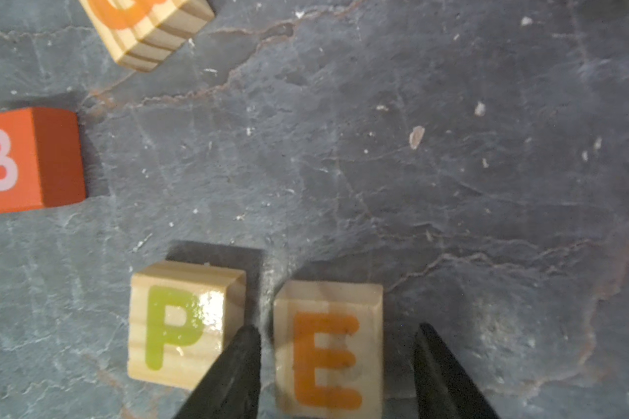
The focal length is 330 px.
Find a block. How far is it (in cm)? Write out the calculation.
Position in the image: (328, 316)
Edges: (275, 351), (382, 351)
Apparent span = 382 - 275 = 107 px
Real span ≈ 2.9 cm
Depth = focal length · real span / apparent span = 330 · 2.9 / 107 = 8.9 cm
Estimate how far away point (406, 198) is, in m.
0.100
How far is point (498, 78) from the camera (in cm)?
9.6
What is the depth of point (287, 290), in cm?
9.6
